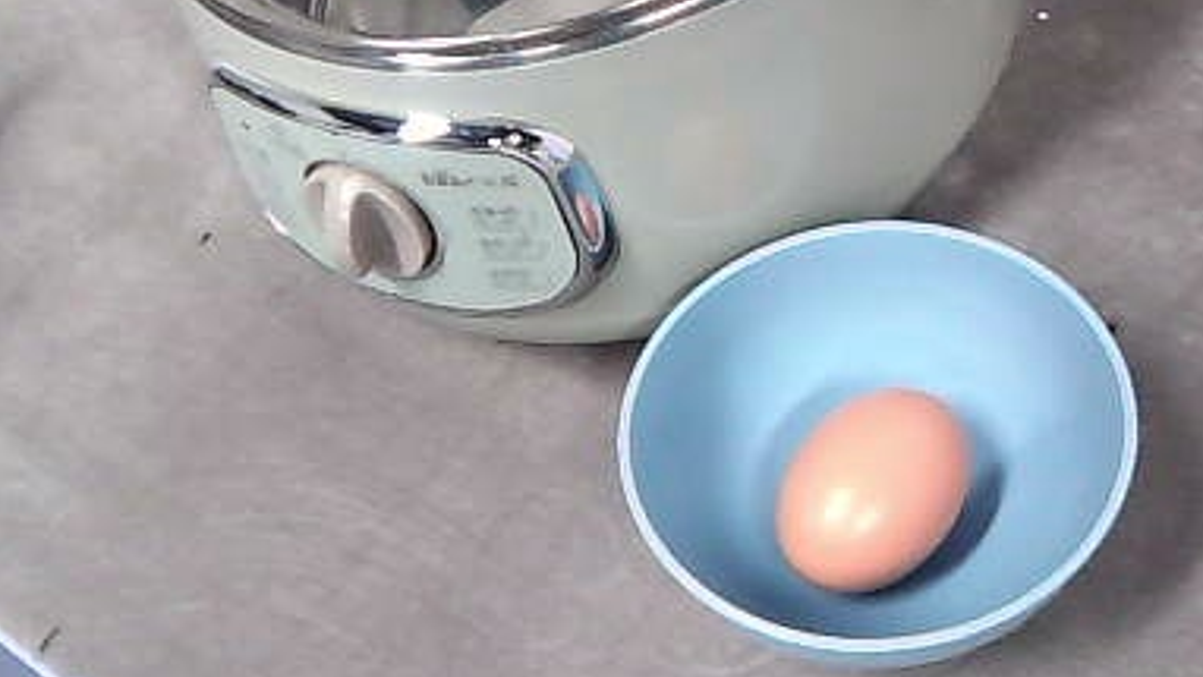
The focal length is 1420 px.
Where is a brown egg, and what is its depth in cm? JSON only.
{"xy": [870, 492], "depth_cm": 35.5}
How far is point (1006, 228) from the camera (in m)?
0.43
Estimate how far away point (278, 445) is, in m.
0.46
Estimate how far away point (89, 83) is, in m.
0.57
